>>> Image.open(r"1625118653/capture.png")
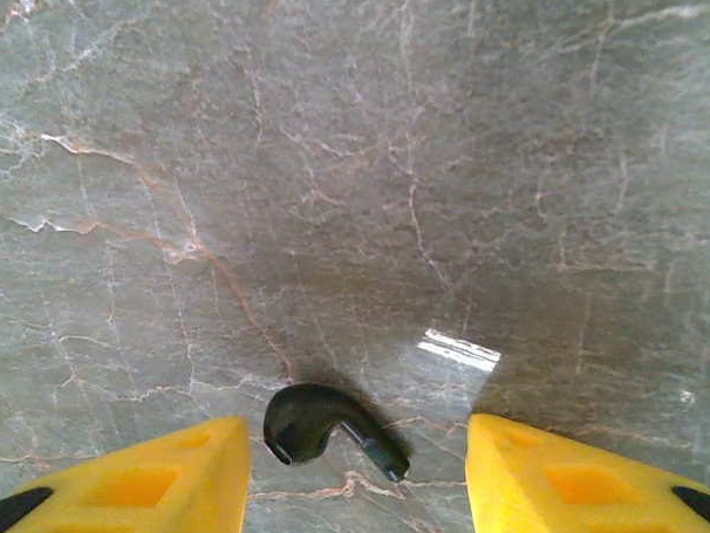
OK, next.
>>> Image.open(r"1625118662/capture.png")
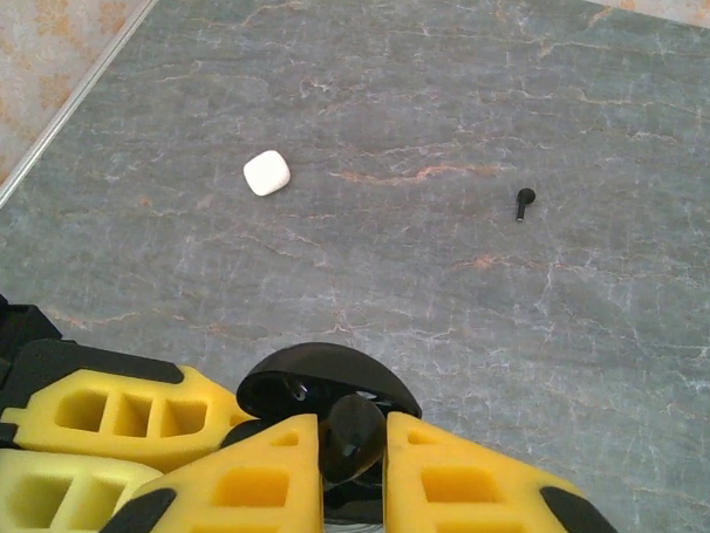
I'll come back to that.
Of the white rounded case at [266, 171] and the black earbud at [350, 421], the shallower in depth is the black earbud.
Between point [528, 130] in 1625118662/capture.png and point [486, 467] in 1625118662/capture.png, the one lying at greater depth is point [528, 130] in 1625118662/capture.png.
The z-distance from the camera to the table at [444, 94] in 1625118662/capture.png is 507 mm.
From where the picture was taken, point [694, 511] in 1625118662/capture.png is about 349 mm away.
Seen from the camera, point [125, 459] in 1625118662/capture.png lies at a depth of 111 mm.
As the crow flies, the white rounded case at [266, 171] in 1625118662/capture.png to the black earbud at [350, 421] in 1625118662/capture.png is 431 mm.
